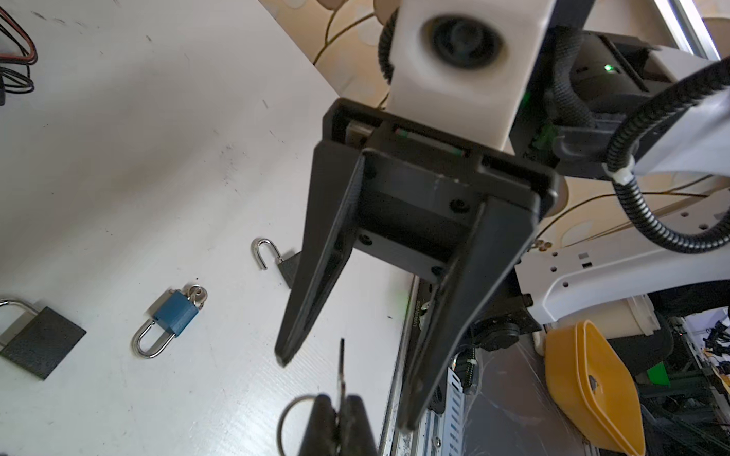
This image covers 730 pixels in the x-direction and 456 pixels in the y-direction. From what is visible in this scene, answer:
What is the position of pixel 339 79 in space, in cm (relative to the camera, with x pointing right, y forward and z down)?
(-5.1, 65.3, -26.7)

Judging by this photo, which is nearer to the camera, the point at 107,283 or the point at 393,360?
the point at 107,283

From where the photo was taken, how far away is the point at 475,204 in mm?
133

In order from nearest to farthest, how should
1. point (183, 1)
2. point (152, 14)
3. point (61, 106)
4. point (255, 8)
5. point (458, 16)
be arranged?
point (458, 16) → point (61, 106) → point (152, 14) → point (183, 1) → point (255, 8)

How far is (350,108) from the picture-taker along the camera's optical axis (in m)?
0.152

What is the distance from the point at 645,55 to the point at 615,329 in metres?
0.747

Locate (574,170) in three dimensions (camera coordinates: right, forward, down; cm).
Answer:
(11.9, 20.6, -3.1)

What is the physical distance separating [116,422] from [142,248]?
118mm

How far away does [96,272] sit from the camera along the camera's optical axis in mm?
239

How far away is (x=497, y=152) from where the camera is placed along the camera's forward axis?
0.142 m

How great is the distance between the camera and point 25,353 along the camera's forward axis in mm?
190

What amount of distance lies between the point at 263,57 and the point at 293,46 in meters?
0.086

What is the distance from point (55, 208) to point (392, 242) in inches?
9.84

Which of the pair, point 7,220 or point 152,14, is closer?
point 7,220

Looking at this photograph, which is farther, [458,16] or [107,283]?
[107,283]

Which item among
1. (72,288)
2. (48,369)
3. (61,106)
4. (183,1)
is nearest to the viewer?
(48,369)

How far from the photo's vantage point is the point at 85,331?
214mm

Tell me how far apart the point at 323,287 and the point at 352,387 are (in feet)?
0.888

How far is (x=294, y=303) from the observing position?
12.1cm

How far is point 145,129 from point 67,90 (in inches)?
2.46

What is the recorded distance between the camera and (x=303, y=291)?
12.1 cm

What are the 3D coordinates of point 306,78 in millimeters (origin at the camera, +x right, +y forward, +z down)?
(-95, 539, -224)

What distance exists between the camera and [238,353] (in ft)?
0.960
